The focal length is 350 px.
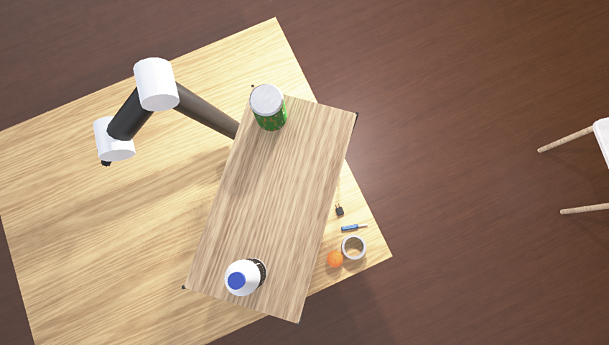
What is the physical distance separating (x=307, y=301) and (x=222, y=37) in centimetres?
175.6

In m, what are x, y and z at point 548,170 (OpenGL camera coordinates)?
(1.458, 0.011, -2.119)

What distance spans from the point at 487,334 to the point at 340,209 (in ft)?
4.083

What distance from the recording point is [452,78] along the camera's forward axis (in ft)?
7.389

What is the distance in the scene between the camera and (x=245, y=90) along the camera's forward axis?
5.144 ft

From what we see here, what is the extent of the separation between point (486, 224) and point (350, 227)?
109.3cm

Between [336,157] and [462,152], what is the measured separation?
5.210 ft

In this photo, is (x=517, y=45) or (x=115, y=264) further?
(x=517, y=45)

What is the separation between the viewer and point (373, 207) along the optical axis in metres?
2.101

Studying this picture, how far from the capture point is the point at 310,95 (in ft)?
5.105

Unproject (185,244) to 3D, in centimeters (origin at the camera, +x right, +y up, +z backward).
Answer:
(-48.3, -29.3, -143.9)

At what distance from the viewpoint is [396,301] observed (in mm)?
1992

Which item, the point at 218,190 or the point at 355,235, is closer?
the point at 218,190

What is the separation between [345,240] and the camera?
4.528 feet

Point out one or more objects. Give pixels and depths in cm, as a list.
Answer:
- bottle (245, 276): 64.1 cm
- can (268, 107): 74.9 cm

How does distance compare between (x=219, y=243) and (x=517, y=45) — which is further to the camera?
(x=517, y=45)

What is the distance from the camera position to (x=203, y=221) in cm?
145.7

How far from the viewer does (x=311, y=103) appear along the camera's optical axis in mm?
866
